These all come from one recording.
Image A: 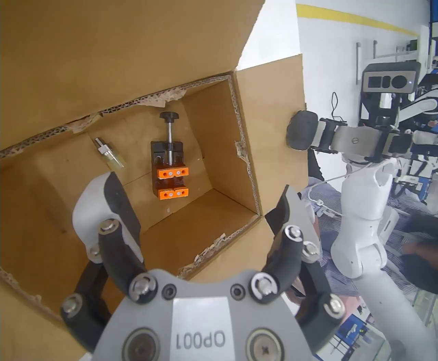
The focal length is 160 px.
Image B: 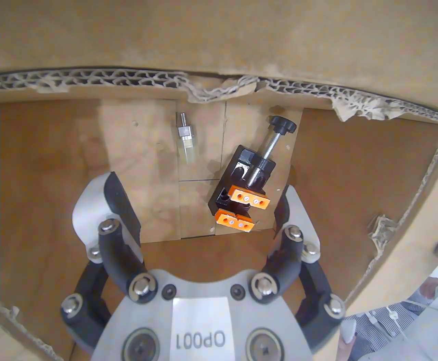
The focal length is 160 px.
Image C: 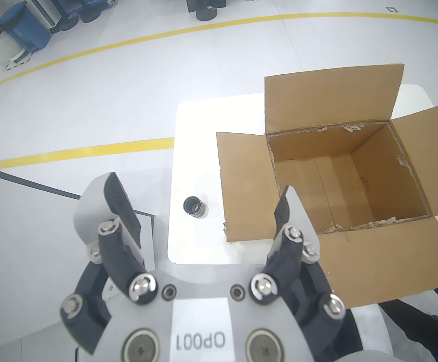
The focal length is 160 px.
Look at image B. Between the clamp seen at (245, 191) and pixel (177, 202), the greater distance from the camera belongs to pixel (177, 202).
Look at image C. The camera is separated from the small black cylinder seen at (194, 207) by 443 mm.
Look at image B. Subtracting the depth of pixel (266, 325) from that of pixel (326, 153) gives 141 mm.
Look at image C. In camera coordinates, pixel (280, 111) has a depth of 355 mm.
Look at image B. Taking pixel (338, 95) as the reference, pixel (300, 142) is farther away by 167 mm.
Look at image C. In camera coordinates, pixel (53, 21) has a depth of 2159 mm.
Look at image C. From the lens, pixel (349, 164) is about 489 mm away.
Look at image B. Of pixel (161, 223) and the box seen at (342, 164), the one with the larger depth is pixel (161, 223).
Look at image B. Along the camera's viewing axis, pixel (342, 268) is 176 mm out.
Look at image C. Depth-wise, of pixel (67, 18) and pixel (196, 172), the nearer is pixel (196, 172).
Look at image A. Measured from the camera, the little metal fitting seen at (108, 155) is 265 mm away.
